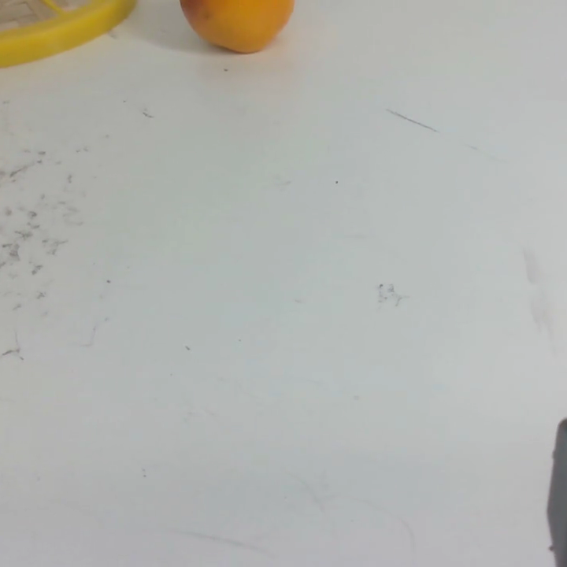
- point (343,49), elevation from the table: 0.000 m.
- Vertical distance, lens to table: 0.217 m.
